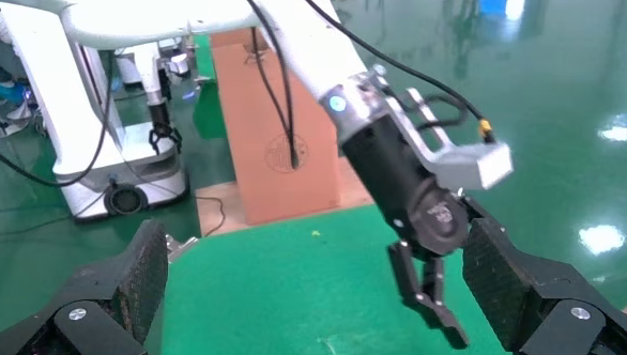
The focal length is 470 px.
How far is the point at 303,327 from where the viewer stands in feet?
2.060

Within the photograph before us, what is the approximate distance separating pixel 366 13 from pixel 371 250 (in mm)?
2965

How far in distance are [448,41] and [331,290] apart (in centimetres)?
246.9

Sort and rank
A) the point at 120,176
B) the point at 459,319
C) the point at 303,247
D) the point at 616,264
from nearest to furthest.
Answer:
the point at 459,319 < the point at 303,247 < the point at 616,264 < the point at 120,176

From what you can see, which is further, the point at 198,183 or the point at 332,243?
the point at 198,183

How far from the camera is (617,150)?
5.753 feet

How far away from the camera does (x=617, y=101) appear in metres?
2.087

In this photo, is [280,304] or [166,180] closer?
[280,304]

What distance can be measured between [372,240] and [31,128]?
2601 millimetres

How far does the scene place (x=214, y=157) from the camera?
82.39 inches

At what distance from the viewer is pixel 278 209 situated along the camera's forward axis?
1592 millimetres

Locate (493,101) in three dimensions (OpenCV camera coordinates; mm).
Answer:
(796, -336, 2140)

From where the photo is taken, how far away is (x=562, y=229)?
140.9 cm

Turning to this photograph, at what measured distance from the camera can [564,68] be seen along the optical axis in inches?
94.88

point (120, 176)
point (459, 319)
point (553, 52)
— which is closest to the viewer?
point (459, 319)

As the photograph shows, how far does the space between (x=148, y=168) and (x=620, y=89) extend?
2.091 metres

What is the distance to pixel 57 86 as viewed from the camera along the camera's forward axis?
1.570 metres

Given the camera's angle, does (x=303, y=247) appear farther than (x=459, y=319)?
Yes

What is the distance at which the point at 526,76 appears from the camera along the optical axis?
7.701 feet

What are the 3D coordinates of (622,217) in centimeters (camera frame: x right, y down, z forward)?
(92.5, 12.3, 143.7)

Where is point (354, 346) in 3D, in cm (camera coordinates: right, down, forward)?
(5.3, 22.1, 59.8)

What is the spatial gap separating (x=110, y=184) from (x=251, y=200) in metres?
0.599

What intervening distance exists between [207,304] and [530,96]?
195.0 centimetres
